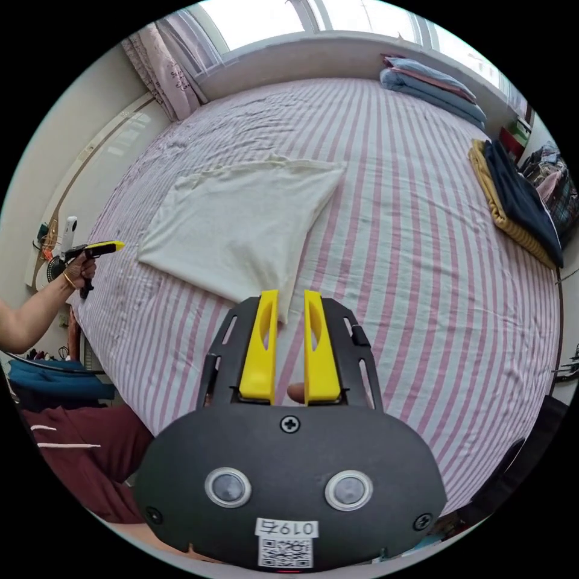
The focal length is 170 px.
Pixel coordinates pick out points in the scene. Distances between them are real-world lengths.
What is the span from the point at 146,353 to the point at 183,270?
22.7cm

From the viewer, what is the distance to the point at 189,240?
318 millimetres

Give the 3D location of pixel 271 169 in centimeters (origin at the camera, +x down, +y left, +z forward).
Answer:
(-26.6, 4.4, 30.3)

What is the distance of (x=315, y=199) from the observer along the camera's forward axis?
0.245 meters

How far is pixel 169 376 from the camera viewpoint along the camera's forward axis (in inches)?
10.39

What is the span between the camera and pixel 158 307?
1.017ft

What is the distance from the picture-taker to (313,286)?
0.242 metres

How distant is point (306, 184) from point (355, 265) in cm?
17.1

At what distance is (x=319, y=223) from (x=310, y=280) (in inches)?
3.88

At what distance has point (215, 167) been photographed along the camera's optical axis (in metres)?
0.400

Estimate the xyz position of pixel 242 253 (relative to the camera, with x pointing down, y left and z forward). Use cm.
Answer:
(-6.6, 8.1, 26.4)

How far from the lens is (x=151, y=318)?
0.313m

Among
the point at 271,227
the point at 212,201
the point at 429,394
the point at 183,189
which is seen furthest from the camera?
the point at 183,189

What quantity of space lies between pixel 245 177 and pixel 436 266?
0.411 meters

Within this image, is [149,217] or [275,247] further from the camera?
[149,217]

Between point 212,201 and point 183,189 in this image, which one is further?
point 183,189

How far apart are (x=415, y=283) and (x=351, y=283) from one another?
3.70 inches

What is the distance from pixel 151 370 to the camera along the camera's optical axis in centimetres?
28.0

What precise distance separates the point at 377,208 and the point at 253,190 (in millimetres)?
240

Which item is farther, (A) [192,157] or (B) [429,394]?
(A) [192,157]

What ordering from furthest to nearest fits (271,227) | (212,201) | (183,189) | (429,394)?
(183,189) → (212,201) → (271,227) → (429,394)

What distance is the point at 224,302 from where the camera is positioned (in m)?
0.263

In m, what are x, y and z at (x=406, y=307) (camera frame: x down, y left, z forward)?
(0.018, -0.157, 0.198)
